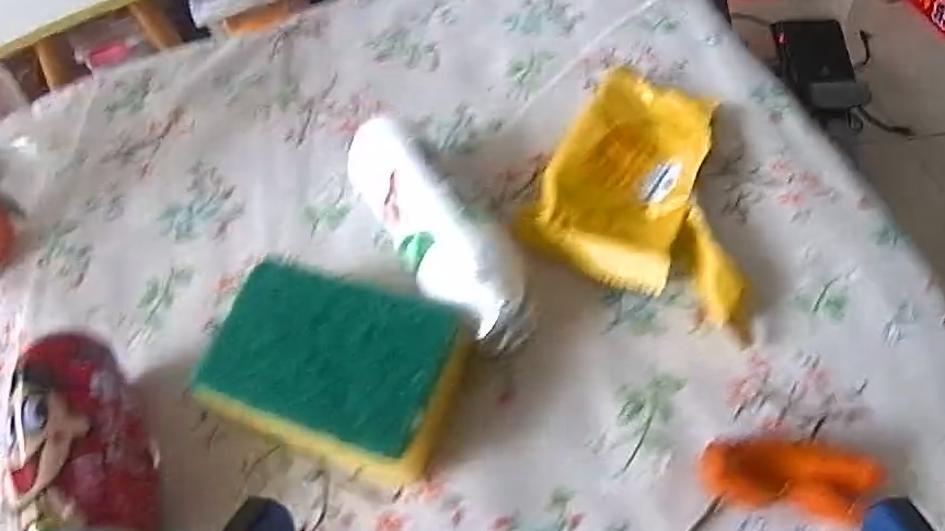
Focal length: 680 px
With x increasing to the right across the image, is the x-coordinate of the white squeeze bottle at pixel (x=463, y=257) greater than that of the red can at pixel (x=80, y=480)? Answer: yes
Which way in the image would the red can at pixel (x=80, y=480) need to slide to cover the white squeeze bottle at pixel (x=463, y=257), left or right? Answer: right
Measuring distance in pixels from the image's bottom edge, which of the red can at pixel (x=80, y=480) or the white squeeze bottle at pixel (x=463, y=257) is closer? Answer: the red can
